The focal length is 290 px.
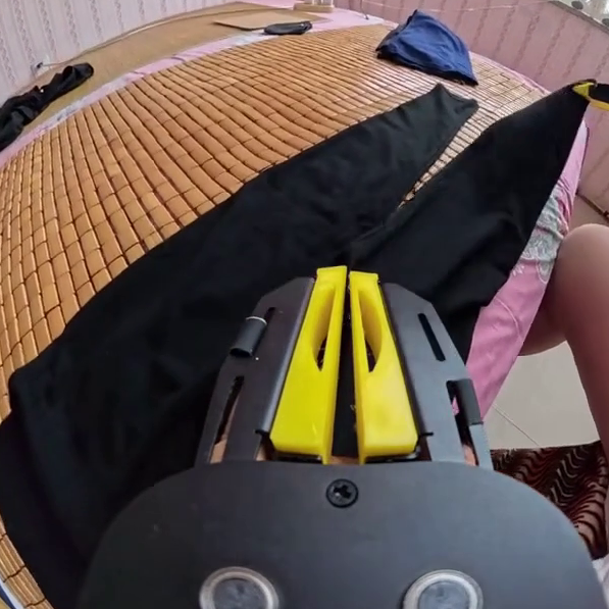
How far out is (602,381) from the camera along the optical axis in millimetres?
222

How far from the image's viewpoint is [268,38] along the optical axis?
67.1 cm

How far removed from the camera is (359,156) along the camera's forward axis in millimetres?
366

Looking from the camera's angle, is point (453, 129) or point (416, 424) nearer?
point (416, 424)

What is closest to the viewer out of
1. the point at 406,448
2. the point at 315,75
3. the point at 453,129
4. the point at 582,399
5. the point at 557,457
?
the point at 406,448

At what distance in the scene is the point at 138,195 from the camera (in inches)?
14.02

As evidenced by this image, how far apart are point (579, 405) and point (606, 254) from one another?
2.772ft

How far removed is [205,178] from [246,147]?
87 mm

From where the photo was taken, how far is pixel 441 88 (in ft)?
1.552

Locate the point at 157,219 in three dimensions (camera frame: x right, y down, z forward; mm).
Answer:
(-189, -100, 333)

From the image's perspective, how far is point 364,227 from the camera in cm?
31.2

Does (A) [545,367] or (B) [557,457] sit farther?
(A) [545,367]

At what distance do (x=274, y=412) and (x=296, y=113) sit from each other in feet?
1.681

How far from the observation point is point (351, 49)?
2.024 feet

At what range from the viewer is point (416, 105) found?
0.435 m

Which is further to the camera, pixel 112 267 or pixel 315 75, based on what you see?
pixel 315 75

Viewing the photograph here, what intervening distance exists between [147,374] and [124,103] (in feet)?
2.106

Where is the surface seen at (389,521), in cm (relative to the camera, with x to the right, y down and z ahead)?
(1.4, 4.2, 4.4)

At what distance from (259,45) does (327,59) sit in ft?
0.832

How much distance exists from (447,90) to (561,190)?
0.343m

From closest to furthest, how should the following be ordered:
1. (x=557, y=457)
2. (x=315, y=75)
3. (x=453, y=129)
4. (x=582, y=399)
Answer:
(x=557, y=457), (x=453, y=129), (x=315, y=75), (x=582, y=399)

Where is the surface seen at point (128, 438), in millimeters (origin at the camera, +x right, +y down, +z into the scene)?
(-154, 116, 213)

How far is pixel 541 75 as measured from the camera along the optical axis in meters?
0.833
